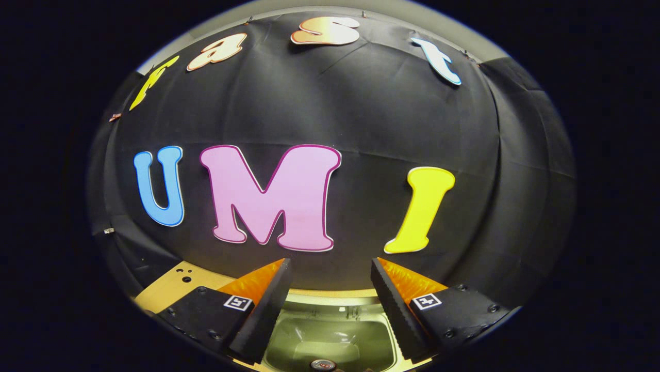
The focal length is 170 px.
Of the spot at pixel (x=397, y=119) and the spot at pixel (x=448, y=274), the shallower in depth is the spot at pixel (x=397, y=119).
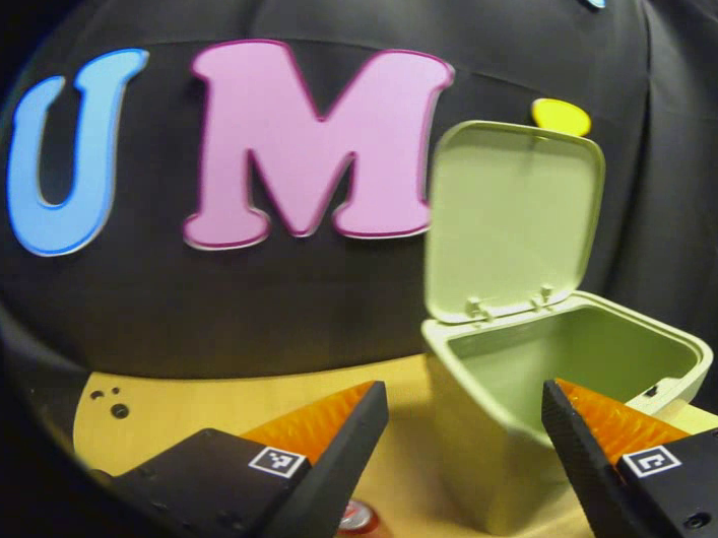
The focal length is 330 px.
Of the spot at pixel (x=451, y=12) and the spot at pixel (x=693, y=290), the shallower in depth is the spot at pixel (x=451, y=12).
